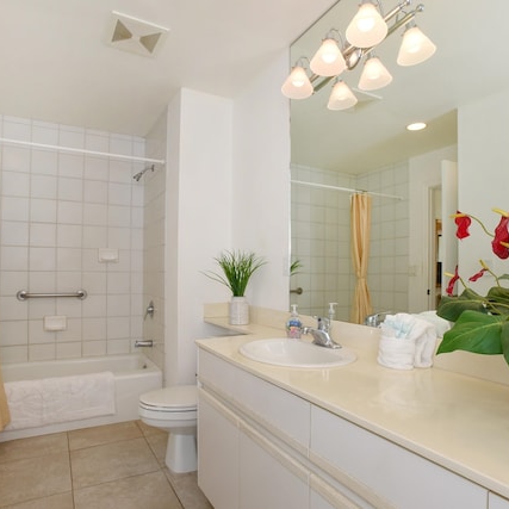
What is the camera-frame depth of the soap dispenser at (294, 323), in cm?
170.7
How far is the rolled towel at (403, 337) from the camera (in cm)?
121.5
